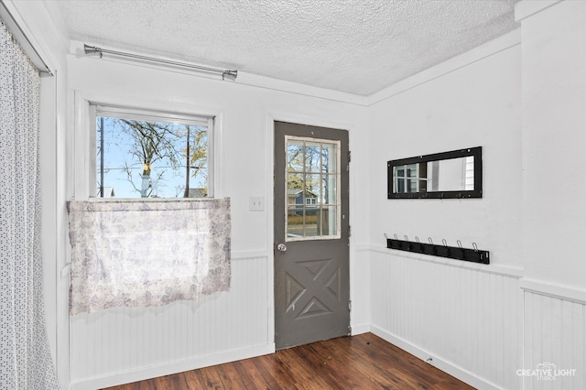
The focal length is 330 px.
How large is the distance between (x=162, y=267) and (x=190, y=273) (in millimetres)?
222

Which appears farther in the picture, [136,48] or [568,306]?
[136,48]

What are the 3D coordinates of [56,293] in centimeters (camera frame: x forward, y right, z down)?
(191, -138, 57)

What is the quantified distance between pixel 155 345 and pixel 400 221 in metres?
2.36

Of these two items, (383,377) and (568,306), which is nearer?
(568,306)

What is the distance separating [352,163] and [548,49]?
6.18ft

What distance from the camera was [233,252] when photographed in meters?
2.84

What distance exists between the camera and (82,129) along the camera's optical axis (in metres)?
2.37

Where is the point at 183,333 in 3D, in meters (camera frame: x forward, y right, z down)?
(2.64, -0.88, 1.12)

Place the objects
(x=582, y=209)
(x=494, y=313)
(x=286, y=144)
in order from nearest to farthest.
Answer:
(x=582, y=209) → (x=494, y=313) → (x=286, y=144)

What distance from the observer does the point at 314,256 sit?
322 cm

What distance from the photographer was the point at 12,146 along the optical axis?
1.39 metres

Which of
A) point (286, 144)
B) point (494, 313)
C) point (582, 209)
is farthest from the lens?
point (286, 144)

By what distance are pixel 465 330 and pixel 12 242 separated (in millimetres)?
2842

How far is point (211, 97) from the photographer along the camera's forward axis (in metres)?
2.79

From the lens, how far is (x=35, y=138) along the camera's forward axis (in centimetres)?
172

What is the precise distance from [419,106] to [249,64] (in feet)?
5.04

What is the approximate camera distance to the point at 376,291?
3.39 m

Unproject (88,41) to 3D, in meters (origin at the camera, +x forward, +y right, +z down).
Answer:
(2.35, -1.47, -1.10)

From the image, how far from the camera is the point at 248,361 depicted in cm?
281

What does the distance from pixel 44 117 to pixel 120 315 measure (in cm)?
146

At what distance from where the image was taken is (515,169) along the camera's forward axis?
2.18 meters

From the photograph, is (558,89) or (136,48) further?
(136,48)
